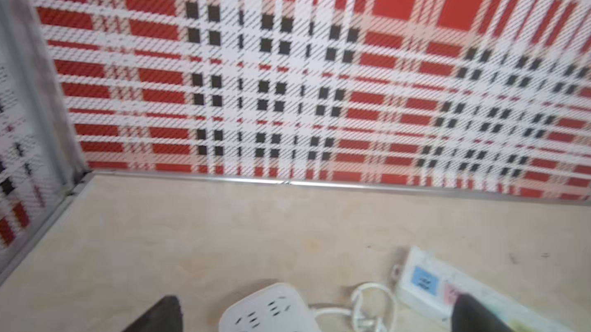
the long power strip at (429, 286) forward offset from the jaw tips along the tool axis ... 7.9 inches
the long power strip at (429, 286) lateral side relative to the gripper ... right
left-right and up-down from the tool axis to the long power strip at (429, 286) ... right by 6.2 inches; down by 9.3 inches
